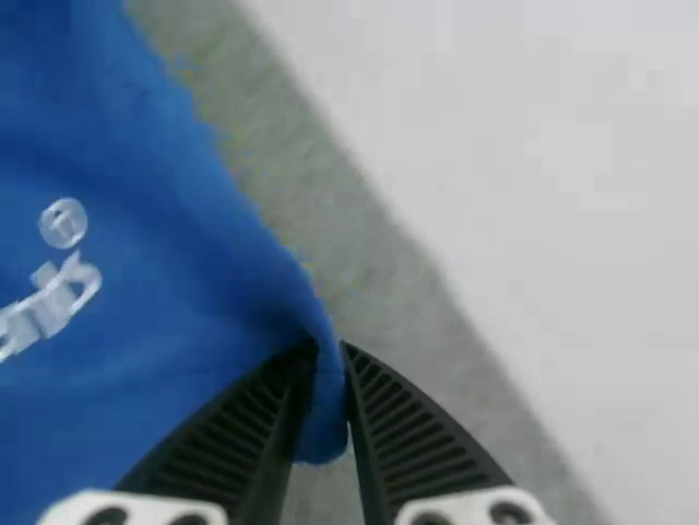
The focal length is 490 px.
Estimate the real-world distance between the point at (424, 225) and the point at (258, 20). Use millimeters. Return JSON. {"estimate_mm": 157}
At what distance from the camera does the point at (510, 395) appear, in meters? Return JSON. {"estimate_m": 0.298}
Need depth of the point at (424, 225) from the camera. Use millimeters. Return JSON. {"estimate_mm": 304}
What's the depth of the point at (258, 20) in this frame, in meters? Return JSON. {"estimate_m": 0.292}
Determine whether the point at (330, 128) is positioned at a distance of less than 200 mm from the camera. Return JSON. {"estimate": false}
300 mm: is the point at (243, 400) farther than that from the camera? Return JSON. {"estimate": false}
